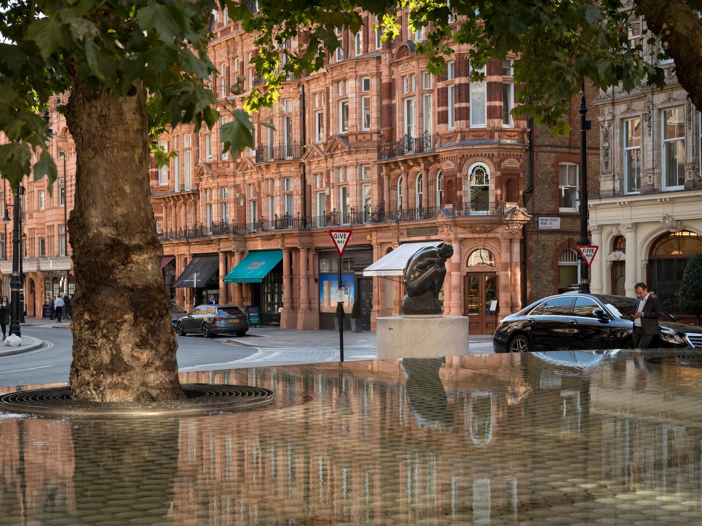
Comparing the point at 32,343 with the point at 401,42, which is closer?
the point at 32,343

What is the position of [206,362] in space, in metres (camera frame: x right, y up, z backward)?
(-3.65, -2.51, -26.50)

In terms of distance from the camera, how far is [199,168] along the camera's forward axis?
5842 centimetres

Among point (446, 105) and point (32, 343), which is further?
point (446, 105)

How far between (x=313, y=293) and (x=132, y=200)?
4131 cm

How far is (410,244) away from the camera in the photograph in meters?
44.3

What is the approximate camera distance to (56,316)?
67277 mm

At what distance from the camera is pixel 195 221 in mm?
60376

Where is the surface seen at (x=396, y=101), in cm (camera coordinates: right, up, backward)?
(197, 708, -4596)

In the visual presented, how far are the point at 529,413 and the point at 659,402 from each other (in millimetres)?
1615

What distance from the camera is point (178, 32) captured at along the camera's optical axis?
5.22 m

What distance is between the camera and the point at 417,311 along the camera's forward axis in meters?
19.3

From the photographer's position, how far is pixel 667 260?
3509 centimetres

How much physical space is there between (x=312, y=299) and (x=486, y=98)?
13.9m

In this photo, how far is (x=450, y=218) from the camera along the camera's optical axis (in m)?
41.9

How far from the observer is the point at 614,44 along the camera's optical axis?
1472cm

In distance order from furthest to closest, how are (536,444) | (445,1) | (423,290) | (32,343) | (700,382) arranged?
1. (32,343)
2. (423,290)
3. (445,1)
4. (700,382)
5. (536,444)

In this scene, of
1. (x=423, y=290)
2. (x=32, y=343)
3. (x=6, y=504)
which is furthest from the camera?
(x=32, y=343)

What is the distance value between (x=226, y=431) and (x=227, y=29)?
5125 centimetres

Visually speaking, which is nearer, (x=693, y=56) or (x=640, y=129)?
(x=693, y=56)

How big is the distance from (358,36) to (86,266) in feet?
130

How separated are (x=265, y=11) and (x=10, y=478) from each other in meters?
10.6

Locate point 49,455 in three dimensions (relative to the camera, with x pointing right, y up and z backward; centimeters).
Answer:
(-200, -128, -694)
